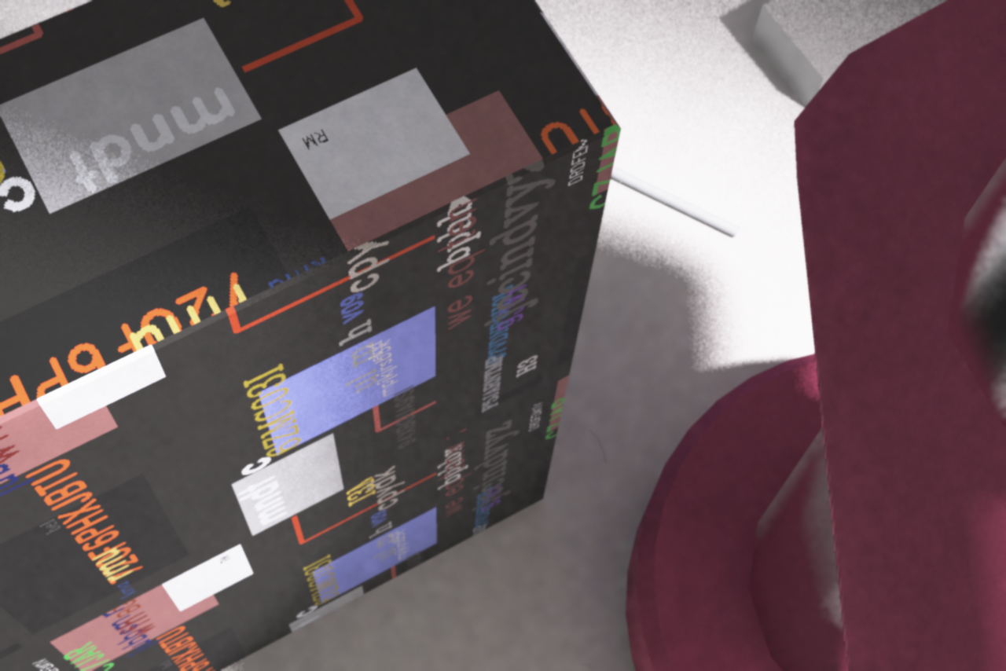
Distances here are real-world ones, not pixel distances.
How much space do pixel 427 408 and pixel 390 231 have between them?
0.087m

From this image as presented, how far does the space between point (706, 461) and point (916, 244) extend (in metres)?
0.171

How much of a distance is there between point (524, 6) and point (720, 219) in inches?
9.05

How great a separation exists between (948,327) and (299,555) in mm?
181

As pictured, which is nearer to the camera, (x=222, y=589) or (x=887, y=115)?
(x=887, y=115)

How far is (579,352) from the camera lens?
0.468 meters

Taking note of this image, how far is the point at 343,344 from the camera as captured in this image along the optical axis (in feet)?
0.896

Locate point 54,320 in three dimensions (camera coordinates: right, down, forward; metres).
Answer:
(-0.069, -0.002, 0.238)

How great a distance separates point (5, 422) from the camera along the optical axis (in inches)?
9.12

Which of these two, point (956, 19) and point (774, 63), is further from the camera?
point (774, 63)

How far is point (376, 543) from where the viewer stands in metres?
0.396

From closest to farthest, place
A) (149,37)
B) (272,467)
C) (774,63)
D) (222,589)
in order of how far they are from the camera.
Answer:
(149,37) → (272,467) → (222,589) → (774,63)

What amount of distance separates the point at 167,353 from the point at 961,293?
125 millimetres

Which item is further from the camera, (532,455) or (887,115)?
(532,455)

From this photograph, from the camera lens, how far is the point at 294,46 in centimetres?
25.9

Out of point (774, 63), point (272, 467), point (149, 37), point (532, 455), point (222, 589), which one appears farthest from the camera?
point (774, 63)

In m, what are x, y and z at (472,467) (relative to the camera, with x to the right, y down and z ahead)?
(-0.008, 0.033, 0.383)

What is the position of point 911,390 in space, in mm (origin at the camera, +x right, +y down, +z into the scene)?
(66, 9, 249)

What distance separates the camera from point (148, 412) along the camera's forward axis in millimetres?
255

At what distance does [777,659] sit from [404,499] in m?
0.106

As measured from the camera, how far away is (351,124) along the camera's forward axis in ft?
0.831

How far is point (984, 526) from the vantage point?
233 millimetres

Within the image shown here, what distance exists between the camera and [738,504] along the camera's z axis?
0.414m
